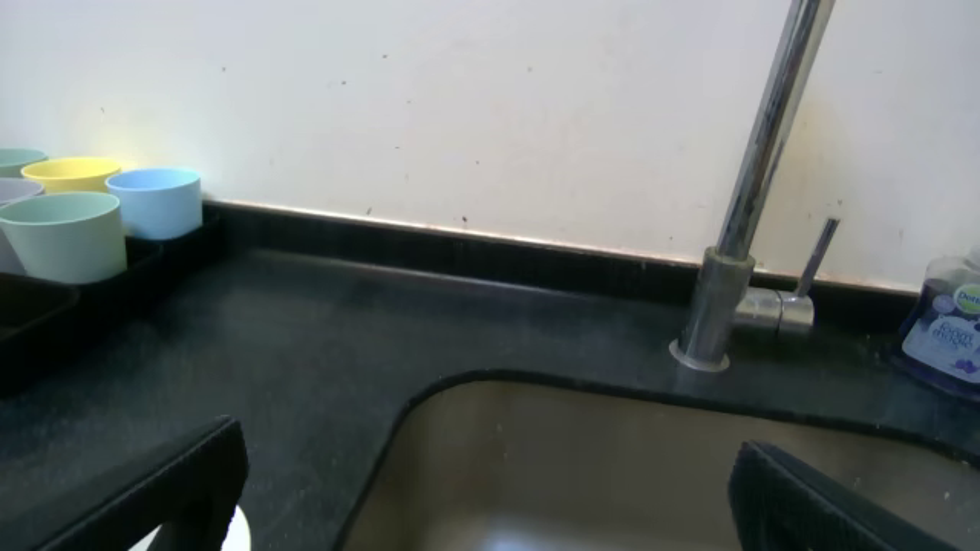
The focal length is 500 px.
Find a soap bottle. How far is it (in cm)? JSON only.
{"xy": [937, 352], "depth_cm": 36.7}
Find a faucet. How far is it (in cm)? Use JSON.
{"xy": [729, 305], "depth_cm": 35.3}
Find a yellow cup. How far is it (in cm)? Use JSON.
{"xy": [77, 173], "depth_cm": 45.0}
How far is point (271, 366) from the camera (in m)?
0.348
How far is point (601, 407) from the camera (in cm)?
35.1
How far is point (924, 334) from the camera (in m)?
0.374
